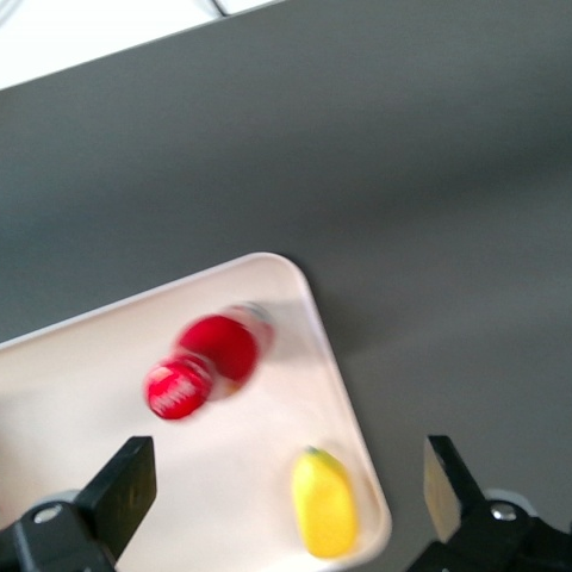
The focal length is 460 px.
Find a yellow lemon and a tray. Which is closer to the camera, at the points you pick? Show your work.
Yellow lemon: at (324, 503), depth ≈ 34.0 cm
Tray: at (70, 406), depth ≈ 37.7 cm
Depths: 34.0 < 37.7
Answer: yellow lemon
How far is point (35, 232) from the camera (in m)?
0.375
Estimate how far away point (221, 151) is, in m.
0.375
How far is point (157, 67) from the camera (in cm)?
37.4
